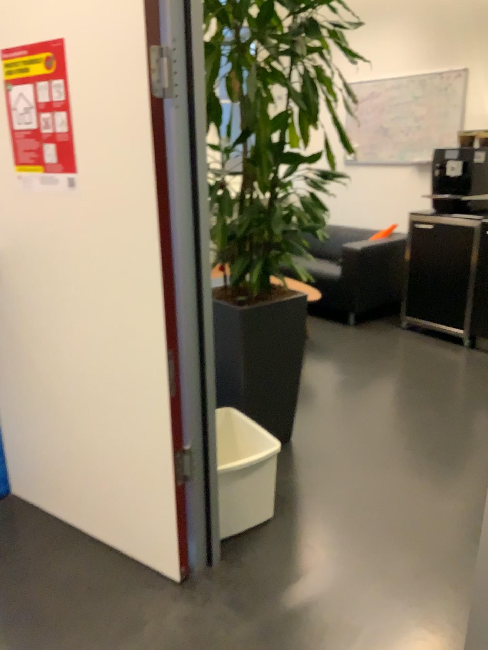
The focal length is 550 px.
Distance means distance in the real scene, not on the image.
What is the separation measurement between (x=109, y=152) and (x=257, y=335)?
110 cm

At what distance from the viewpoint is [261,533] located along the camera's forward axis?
2053 millimetres

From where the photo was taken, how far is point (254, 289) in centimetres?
237

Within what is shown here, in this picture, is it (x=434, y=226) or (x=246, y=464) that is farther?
(x=434, y=226)

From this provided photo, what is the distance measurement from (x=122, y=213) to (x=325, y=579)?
1337 mm

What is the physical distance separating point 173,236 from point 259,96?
913 millimetres

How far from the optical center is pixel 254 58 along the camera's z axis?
2.14m

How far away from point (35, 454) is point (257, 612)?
0.99 meters

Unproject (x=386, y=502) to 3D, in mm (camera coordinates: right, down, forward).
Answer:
(577, 744, 2205)

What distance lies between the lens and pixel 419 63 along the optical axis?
4.34 meters

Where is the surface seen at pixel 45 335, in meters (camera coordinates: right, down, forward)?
(-0.66, 0.06, 1.85)

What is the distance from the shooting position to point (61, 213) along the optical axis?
5.40ft

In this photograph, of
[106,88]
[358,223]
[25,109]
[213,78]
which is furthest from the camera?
[358,223]

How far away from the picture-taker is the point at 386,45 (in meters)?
4.48

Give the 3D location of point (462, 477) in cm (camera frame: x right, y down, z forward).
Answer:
(95, 69, 238)

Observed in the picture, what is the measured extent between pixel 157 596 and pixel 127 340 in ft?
2.75

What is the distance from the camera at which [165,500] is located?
1706 millimetres

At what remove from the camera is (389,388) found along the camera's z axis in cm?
327

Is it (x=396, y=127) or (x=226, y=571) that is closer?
(x=226, y=571)

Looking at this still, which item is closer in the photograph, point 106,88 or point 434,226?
point 106,88

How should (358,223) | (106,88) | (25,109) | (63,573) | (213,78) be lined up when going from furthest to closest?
(358,223) → (213,78) → (63,573) → (25,109) → (106,88)

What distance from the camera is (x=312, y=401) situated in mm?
3115

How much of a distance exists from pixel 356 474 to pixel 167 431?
43.4 inches
